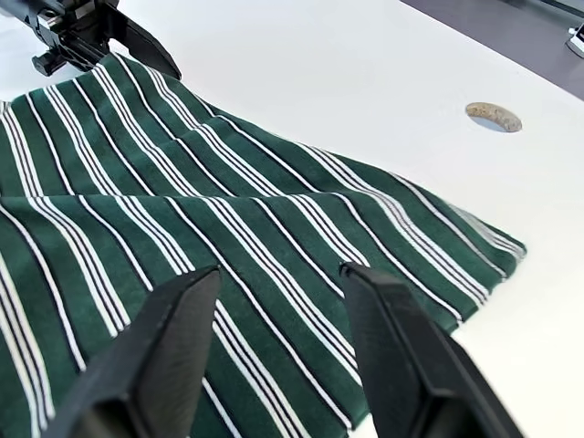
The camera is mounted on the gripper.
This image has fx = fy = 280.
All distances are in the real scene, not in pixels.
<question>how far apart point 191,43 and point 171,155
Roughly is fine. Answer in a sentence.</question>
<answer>Measured point to point, point 191,43 and point 171,155 are 19 cm apart.</answer>
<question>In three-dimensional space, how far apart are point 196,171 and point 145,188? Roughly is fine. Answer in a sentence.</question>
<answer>As the crow flies, point 196,171 to point 145,188 is 4 cm.</answer>
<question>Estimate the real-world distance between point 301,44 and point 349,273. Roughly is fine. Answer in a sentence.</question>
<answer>The real-world distance between point 301,44 and point 349,273 is approximately 35 cm.</answer>
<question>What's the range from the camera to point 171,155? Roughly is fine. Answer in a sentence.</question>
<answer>From where the picture was taken, point 171,155 is about 22 cm away.</answer>
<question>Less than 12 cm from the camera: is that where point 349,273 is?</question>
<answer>yes</answer>
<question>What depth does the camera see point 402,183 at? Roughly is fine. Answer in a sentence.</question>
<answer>Relative to the camera, point 402,183 sits at a depth of 20 cm.</answer>
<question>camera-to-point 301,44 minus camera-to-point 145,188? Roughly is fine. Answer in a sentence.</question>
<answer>Point 301,44 sits deeper in the scene than point 145,188, by 14 cm.</answer>
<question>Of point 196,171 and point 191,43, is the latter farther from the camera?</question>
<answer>yes</answer>
